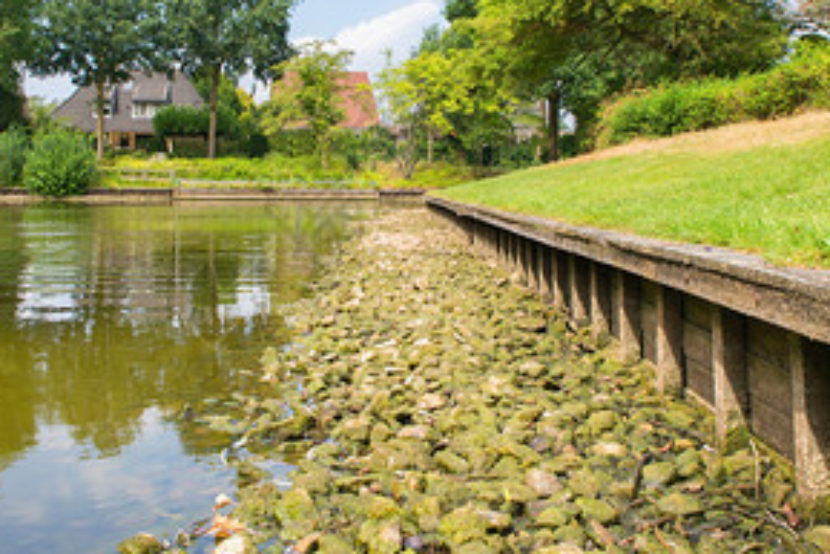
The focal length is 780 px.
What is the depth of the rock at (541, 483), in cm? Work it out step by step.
Endpoints: (525, 483), (561, 484)
Actual size ≈ 19.6 cm
Size in pixels = √((561 - 525)² + (484 - 483)²) = 36 px
Depth = focal length · actual size / size in pixels = 780 · 19.6 / 36 = 424.7 cm
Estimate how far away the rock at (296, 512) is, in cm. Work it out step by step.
Endpoints: (295, 485), (295, 539)
Actual size ≈ 28.7 cm
Size in pixels = 539 - 485 = 54 px
Depth = focal length · actual size / size in pixels = 780 · 28.7 / 54 = 414.6 cm
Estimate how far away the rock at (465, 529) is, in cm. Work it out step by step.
Endpoints: (439, 533), (483, 518)
Actual size ≈ 22.2 cm
Size in pixels = √((483 - 439)² + (533 - 518)²) = 46 px
Depth = focal length · actual size / size in pixels = 780 · 22.2 / 46 = 376.4 cm
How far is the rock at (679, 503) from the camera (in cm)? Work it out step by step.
Endpoints: (656, 504), (701, 504)
Actual size ≈ 22.5 cm
Size in pixels = 701 - 656 = 45 px
Depth = focal length · actual size / size in pixels = 780 · 22.5 / 45 = 390.0 cm
